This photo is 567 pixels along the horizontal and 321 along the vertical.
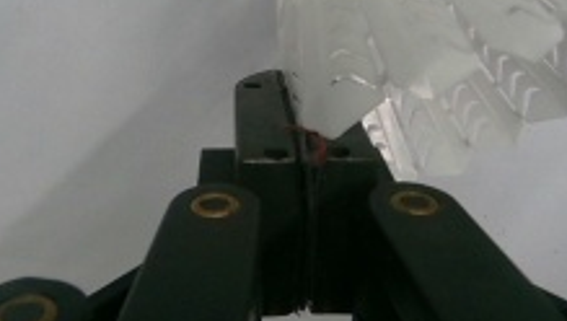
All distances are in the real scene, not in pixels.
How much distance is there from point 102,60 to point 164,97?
0.058 feet

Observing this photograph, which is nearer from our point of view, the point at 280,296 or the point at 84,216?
the point at 280,296

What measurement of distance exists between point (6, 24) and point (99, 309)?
3.79 inches

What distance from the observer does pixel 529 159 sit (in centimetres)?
15.5

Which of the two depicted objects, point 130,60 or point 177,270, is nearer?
point 177,270

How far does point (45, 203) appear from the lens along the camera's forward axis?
130 mm

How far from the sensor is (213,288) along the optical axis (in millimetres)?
63

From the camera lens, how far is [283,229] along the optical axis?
3.41 inches

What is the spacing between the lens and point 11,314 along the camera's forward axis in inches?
2.31

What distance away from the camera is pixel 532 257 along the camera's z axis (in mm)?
152

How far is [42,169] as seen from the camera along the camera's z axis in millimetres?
131

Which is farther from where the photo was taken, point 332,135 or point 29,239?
point 29,239

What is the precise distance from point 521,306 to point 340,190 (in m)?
0.032

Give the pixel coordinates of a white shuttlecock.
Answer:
(431, 37)

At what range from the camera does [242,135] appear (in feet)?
0.301

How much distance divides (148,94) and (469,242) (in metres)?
0.091

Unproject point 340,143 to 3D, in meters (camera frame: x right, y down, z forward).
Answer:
(0.009, -0.003, 0.091)

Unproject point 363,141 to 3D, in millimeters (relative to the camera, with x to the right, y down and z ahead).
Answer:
(13, -3, 91)
